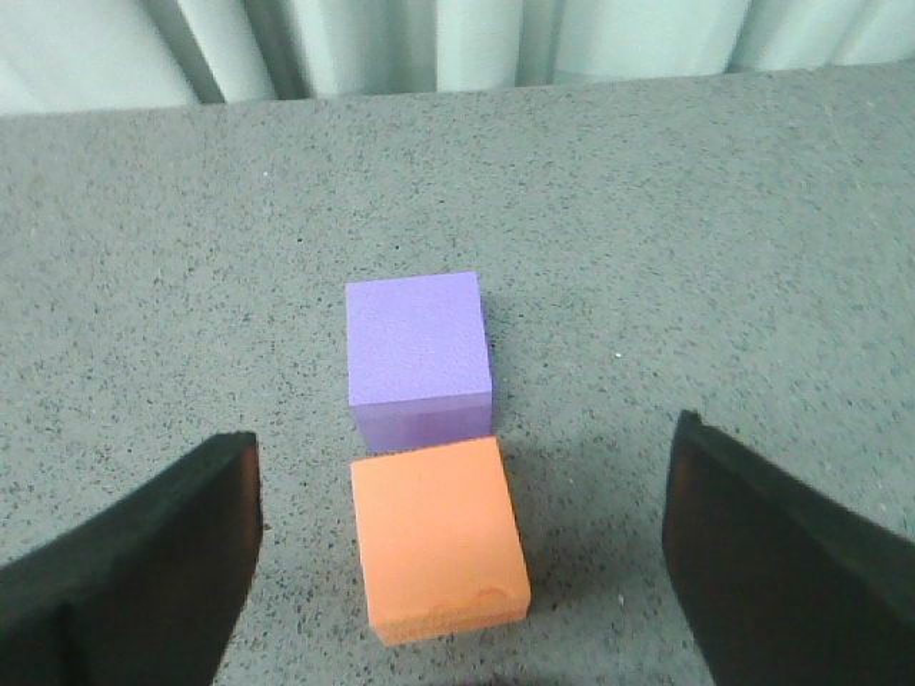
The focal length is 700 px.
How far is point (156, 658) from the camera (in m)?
0.078
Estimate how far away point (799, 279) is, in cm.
38.1
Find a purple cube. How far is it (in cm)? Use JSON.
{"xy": [421, 382], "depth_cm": 29.2}
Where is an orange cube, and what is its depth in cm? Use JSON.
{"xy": [439, 546], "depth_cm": 25.9}
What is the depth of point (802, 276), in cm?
38.2
